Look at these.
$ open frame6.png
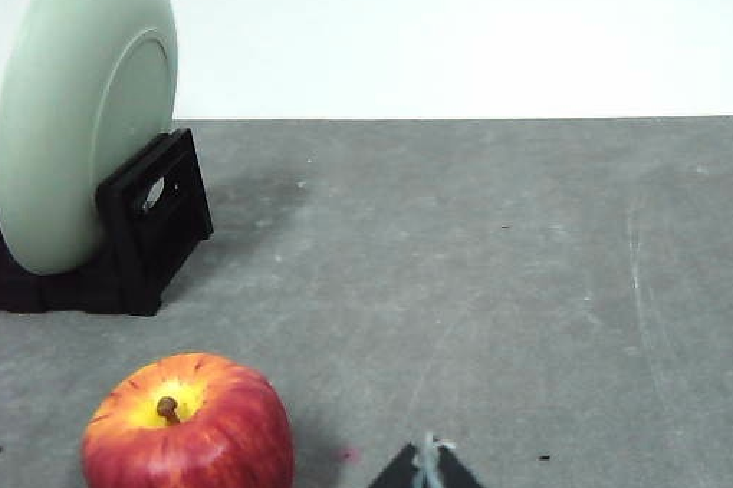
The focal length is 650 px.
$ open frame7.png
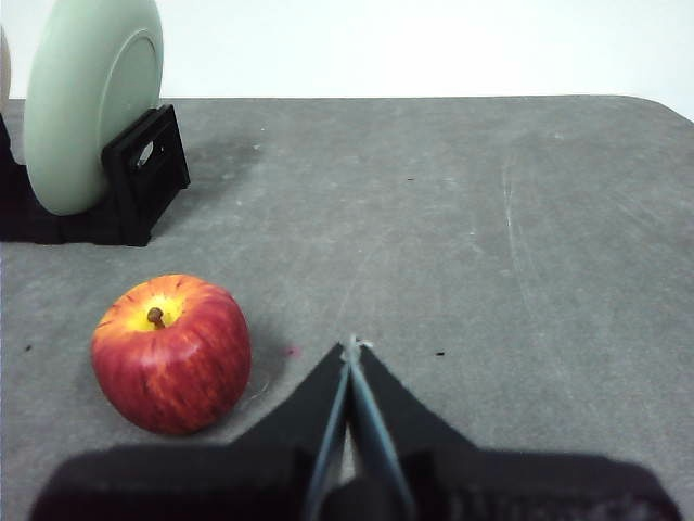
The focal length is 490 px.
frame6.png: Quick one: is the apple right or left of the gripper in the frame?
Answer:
left
